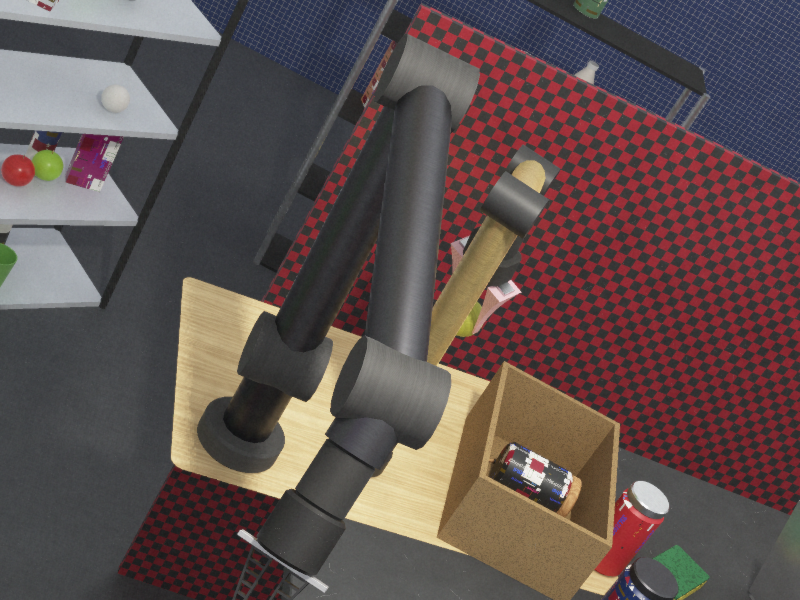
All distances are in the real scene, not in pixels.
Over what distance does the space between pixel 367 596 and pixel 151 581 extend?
1.26 metres

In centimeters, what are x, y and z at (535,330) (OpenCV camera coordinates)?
(24.7, 5.6, 252.0)

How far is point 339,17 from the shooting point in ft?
16.60

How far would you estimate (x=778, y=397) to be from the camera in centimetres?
261.6

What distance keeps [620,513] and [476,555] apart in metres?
0.22

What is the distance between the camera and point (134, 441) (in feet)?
10.41

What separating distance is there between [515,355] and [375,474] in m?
0.72

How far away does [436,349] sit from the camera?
1756 mm

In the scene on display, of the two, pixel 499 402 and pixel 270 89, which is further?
pixel 270 89

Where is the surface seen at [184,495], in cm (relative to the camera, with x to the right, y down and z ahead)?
(-42.4, 38.5, 272.3)

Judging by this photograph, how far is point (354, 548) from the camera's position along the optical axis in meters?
1.76

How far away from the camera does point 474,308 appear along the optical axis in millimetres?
2082

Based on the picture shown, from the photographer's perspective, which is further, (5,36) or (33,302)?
(5,36)

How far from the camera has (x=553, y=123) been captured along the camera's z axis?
7.510 ft

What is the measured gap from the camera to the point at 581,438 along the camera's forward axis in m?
2.09

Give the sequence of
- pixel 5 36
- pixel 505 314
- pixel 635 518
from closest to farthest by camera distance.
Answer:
pixel 635 518 → pixel 505 314 → pixel 5 36

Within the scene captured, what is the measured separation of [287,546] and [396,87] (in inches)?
20.99
